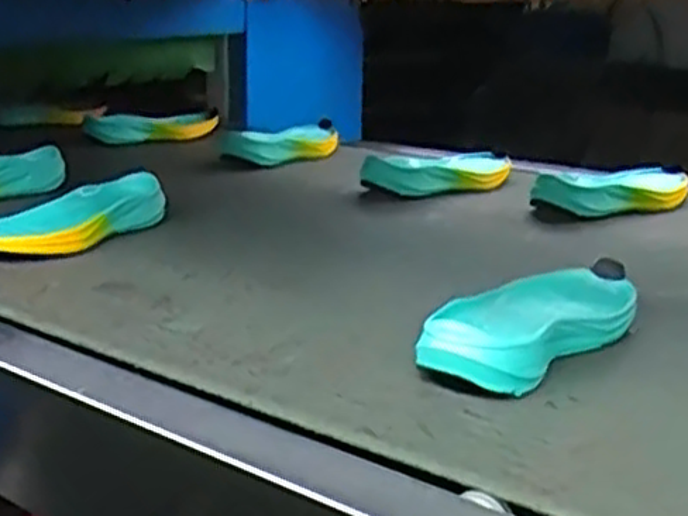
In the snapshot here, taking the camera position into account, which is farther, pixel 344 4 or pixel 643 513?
pixel 344 4

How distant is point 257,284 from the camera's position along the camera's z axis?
2.355 feet

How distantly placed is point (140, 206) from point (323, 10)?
0.77m

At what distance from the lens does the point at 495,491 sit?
0.44 meters

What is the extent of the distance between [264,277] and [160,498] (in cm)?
18.7

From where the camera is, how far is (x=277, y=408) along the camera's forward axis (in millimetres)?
516

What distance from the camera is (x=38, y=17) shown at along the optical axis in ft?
3.39

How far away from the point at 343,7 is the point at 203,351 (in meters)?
1.08

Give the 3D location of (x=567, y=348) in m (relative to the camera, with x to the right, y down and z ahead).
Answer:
(0.140, 0.057, 0.590)

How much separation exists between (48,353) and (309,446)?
7.78 inches

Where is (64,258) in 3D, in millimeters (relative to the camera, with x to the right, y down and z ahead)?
(-233, 1, 769)

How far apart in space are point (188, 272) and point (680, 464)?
41.5cm

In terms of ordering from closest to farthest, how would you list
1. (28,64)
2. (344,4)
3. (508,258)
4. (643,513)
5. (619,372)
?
(643,513) → (619,372) → (508,258) → (28,64) → (344,4)

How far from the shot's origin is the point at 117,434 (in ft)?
2.33

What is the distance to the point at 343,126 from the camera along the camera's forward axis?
5.584 ft

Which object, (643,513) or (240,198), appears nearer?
(643,513)

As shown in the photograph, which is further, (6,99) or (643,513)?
(6,99)

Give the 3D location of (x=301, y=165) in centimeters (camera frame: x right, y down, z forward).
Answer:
(-5.4, -11.5, 116.1)

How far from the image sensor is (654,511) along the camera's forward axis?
0.42m

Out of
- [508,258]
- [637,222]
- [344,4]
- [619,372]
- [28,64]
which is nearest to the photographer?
[619,372]

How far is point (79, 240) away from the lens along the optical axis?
77.7 centimetres

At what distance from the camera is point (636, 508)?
1.388ft

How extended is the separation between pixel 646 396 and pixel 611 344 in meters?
0.07
